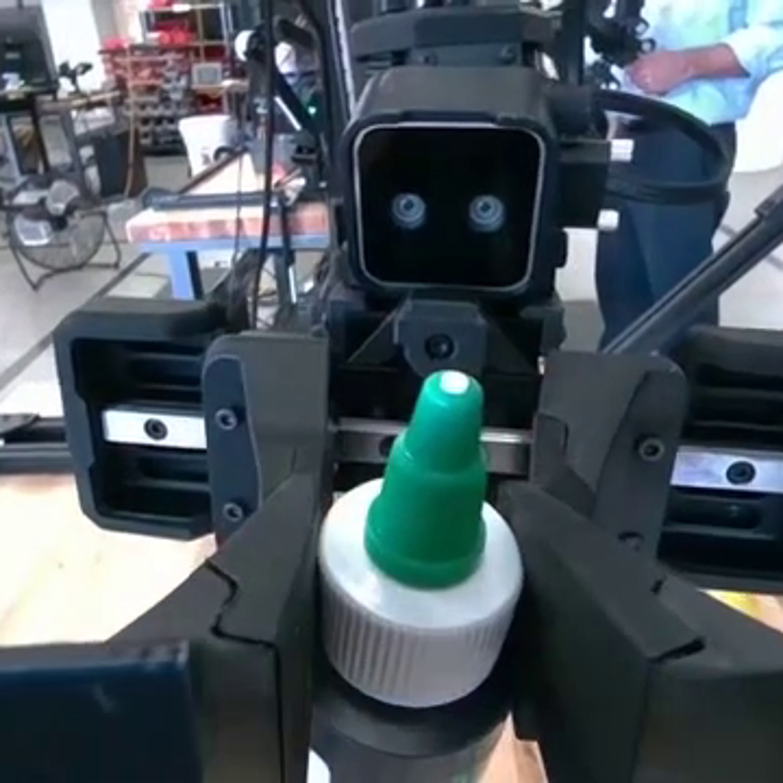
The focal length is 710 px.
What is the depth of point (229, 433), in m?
0.163
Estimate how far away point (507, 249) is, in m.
0.177
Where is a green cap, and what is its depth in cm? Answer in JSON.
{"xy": [423, 540], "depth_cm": 8.1}
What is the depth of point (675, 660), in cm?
6.1
